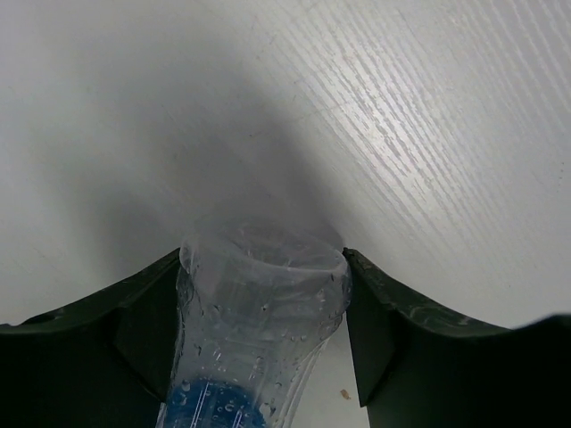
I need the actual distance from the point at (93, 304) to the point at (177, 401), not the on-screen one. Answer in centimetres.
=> approx 6.2 centimetres
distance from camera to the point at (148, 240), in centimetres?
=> The camera is 15.9 centimetres from the point at (148, 240).
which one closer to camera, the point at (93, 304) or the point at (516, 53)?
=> The point at (93, 304) is closer.
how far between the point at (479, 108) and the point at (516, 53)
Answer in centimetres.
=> Best guess: 2.2 centimetres.
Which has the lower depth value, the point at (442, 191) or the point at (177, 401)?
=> The point at (177, 401) is closest.
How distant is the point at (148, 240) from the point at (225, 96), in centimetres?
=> Close to 7.2 centimetres.
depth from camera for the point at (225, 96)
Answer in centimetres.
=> Estimated at 14.0 centimetres.
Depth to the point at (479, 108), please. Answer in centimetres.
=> I'd say 13.6 centimetres.
